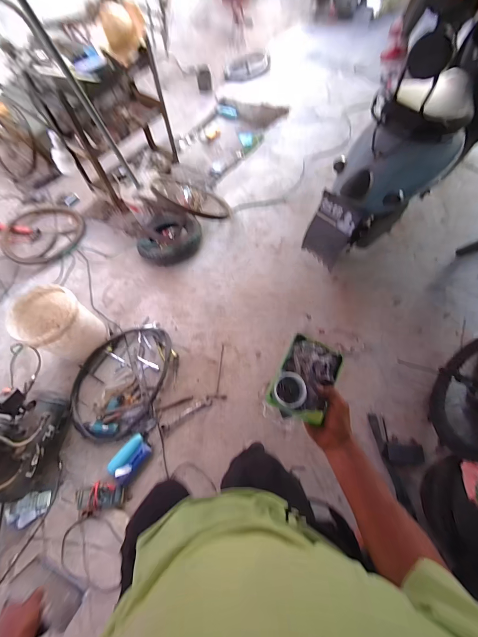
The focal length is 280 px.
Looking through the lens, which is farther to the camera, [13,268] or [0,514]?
[13,268]

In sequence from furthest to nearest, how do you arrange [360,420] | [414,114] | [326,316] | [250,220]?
[250,220], [326,316], [360,420], [414,114]

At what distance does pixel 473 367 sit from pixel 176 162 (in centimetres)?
256.3

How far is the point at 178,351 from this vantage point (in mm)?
1537

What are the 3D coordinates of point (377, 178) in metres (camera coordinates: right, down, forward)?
(0.591, -0.597, 1.192)

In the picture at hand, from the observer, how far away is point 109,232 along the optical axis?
2.024m

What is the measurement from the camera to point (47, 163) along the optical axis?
87.80 inches

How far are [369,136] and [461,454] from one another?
150.6 centimetres

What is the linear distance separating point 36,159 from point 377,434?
9.966 ft

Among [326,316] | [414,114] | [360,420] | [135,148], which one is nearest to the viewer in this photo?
[414,114]

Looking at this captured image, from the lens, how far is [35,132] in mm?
2126

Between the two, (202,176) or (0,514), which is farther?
(202,176)

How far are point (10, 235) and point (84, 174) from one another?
0.713 metres

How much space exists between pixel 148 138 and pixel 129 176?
61.2cm

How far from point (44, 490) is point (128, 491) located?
421mm

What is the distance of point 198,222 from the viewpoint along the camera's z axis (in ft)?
6.162

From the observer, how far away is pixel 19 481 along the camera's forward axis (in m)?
1.176

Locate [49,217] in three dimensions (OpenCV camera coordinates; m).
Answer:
(-1.464, -0.783, 2.154)

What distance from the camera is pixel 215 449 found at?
4.418 feet

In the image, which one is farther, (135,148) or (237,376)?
(135,148)

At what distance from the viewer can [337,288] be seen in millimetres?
1650

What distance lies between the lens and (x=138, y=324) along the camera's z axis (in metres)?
1.616

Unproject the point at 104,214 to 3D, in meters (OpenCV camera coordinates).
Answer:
(-1.064, -0.827, 2.211)
